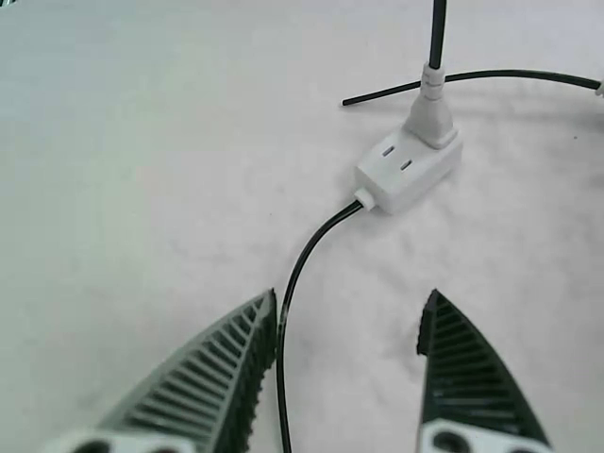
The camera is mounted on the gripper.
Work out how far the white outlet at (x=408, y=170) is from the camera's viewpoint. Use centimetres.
20.0
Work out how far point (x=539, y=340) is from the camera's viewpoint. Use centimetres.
17.0
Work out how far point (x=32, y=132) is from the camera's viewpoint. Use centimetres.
30.0
